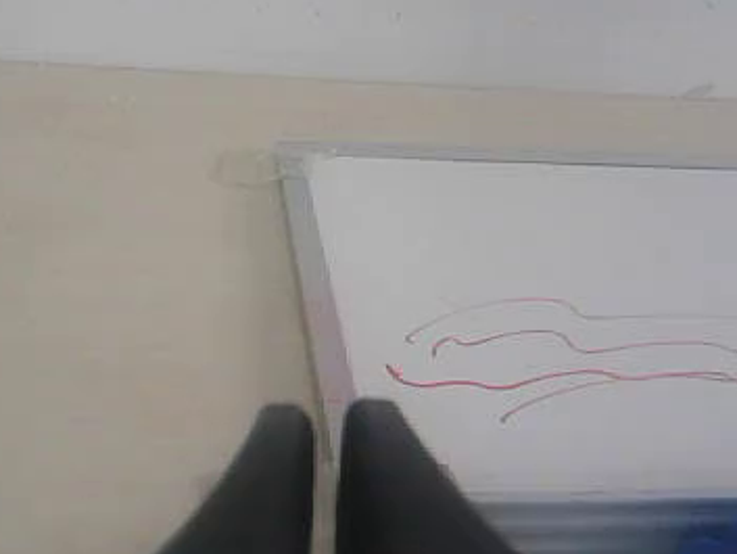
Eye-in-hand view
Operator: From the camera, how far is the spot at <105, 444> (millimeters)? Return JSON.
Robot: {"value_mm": 386}
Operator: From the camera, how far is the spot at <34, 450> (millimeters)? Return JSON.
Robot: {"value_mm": 381}
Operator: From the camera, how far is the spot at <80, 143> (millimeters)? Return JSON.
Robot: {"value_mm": 568}
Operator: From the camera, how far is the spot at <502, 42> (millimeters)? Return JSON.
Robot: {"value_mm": 694}
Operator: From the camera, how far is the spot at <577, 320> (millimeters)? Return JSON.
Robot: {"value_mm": 470}
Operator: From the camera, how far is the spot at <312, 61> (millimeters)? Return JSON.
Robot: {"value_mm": 682}
